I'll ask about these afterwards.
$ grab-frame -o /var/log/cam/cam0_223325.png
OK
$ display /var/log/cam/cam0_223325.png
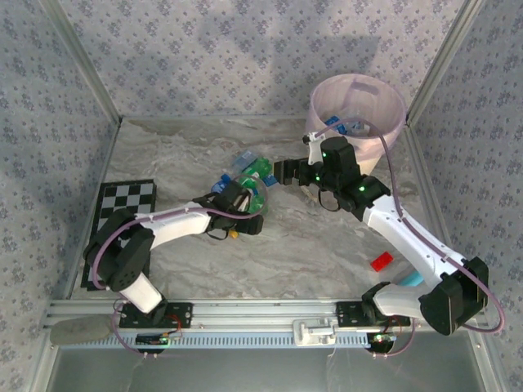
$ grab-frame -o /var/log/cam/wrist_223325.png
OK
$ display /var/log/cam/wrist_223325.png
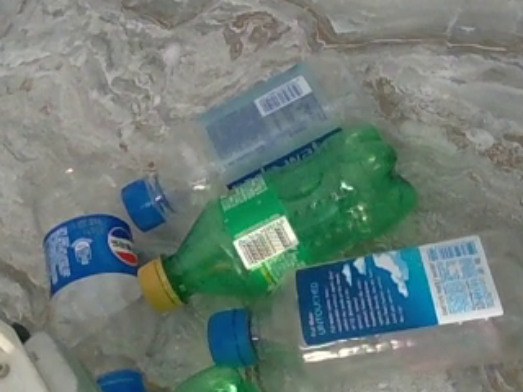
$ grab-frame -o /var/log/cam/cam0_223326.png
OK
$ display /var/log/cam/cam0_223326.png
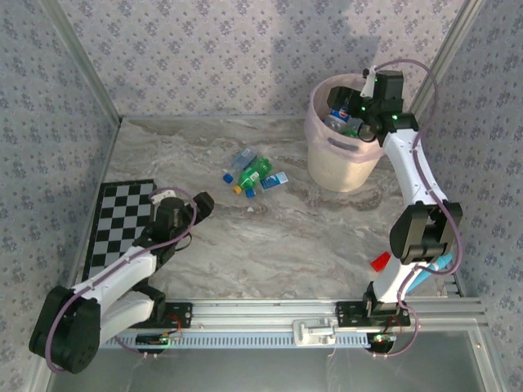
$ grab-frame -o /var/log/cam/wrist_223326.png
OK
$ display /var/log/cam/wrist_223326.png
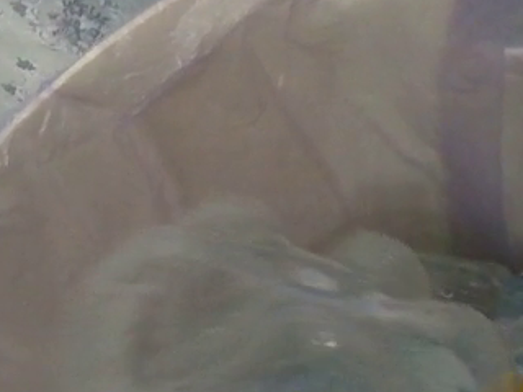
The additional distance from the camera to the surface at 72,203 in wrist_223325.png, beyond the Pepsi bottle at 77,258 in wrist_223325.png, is 9.8cm.
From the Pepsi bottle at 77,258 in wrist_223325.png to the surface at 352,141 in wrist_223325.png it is 17.1cm.
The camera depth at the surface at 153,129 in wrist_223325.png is 47.6cm.
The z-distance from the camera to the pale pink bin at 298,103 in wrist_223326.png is 19.1cm.
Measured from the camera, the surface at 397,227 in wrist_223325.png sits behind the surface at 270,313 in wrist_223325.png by 5.0cm.
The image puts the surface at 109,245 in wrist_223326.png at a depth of 18.7cm.
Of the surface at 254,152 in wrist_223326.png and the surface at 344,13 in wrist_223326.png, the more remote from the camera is the surface at 254,152 in wrist_223326.png.
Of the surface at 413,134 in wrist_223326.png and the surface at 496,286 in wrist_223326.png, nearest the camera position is the surface at 413,134 in wrist_223326.png.
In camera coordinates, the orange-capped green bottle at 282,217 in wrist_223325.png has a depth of 34.0cm.
